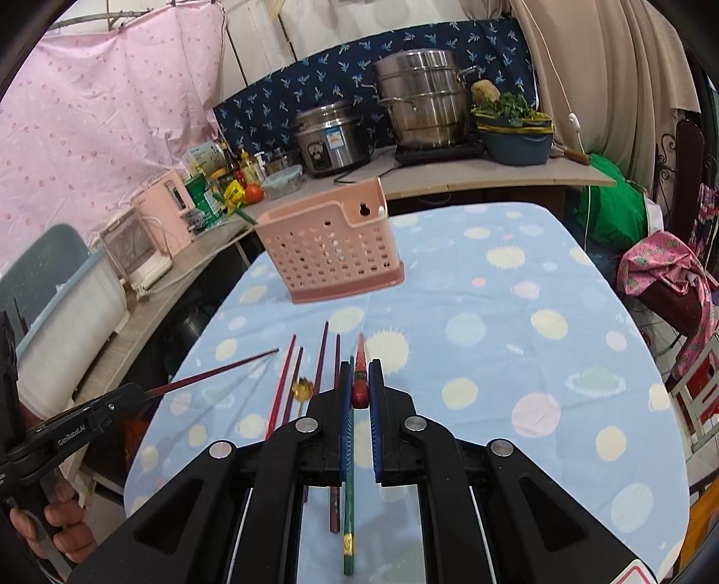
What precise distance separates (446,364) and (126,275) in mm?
841

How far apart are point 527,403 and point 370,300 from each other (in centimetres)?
25.0

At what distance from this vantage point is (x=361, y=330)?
354 millimetres

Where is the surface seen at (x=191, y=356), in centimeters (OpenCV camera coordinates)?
(-29.8, 9.5, 41.7)

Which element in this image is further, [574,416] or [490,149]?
[490,149]

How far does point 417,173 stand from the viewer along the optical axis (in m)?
0.71

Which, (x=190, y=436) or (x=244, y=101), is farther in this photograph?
(x=244, y=101)

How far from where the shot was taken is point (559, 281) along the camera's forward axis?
30.6 cm

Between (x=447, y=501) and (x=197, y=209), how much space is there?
102.4cm

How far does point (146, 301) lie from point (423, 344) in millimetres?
623

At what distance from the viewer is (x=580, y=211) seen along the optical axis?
2.126 ft

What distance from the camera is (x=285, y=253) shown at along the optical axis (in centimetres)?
39.0

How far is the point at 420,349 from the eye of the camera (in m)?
0.30

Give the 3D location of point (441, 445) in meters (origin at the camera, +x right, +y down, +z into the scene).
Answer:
(0.021, 0.037, 0.063)

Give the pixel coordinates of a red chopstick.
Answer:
(360, 378)

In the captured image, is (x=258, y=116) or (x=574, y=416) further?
(x=258, y=116)

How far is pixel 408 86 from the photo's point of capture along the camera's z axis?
601 mm

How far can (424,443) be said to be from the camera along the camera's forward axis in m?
0.06
